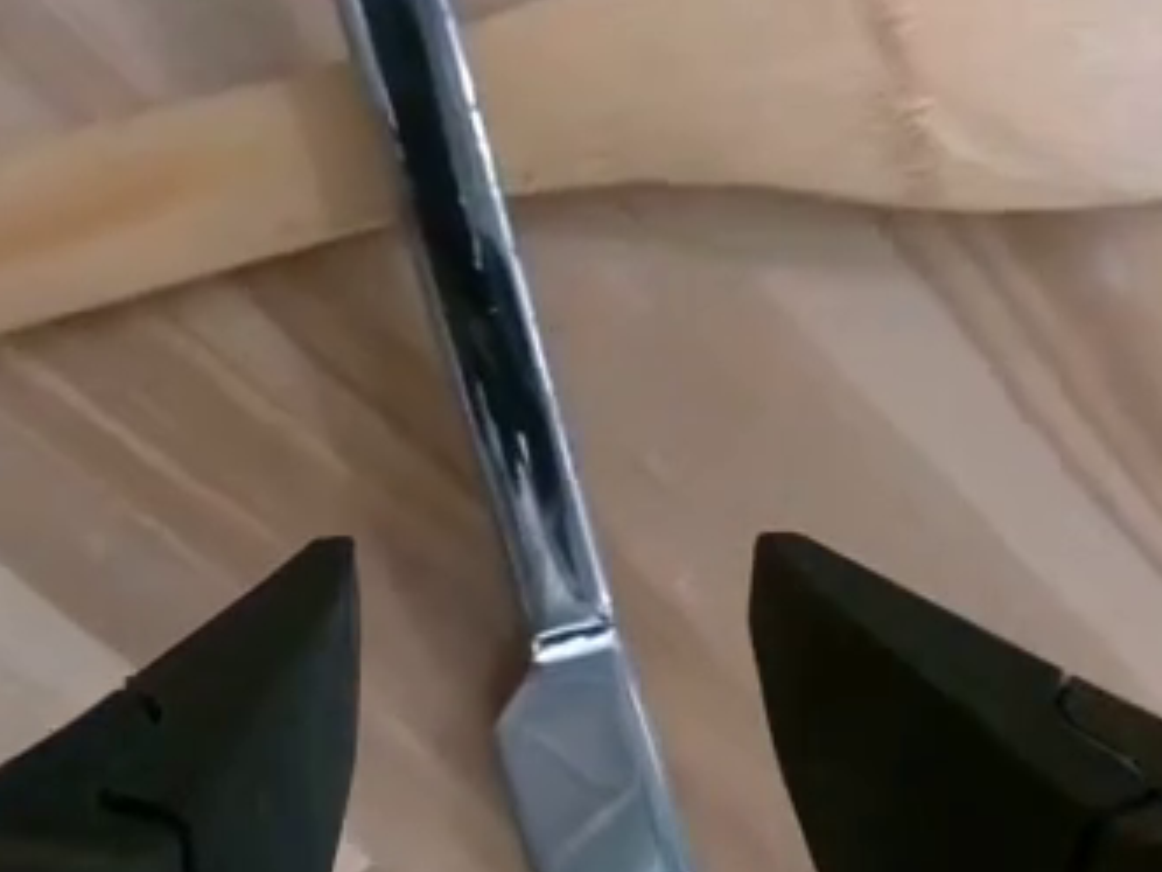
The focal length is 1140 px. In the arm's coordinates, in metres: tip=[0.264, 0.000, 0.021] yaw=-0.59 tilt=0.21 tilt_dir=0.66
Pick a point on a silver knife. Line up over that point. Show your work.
Silver knife: at (453, 208)
Going straight down, the gripper lands at: (547, 501)
Offset right in the image ≈ -0.011 m
Offset up in the image ≈ 0.035 m
Image right, in the arm's axes = (cos(yaw), sin(yaw)) = (cos(-0.59), sin(-0.59)) = (0.831, -0.556)
Image up, in the arm's axes = (-sin(yaw), cos(yaw)) = (0.556, 0.831)
Move = offset right × image right + offset up × image up = -0.011 × (0.831, -0.556) + 0.035 × (0.556, 0.831) = (0.010, 0.035) m
New position = tip + move = (0.264, 0.000) + (0.010, 0.035) = (0.274, 0.035) m
Distance to move = √(0.010² + 0.035²) = 0.036 m
Already lined up (within 0.02 m)? 0.036 ≥ 0.02, so no
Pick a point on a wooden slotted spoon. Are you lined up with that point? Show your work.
Wooden slotted spoon: at (166, 194)
Going straight down, the gripper lands at: (547, 501)
Offset right in the image ≈ -0.042 m
Offset up in the image ≈ 0.036 m
Image right, in the arm's axes = (cos(yaw), sin(yaw)) = (cos(-0.59), sin(-0.59)) = (0.831, -0.556)
Image up, in the arm's axes = (-sin(yaw), cos(yaw)) = (0.556, 0.831)
Move = offset right × image right + offset up × image up = -0.042 × (0.831, -0.556) + 0.036 × (0.556, 0.831) = (-0.015, 0.053) m
New position = tip + move = (0.264, 0.000) + (-0.015, 0.053) = (0.249, 0.053) m
Distance to move = √((-0.015)² + 0.053²) = 0.055 m
Lined up (within 0.02 m)? 0.055 ≥ 0.02, so no
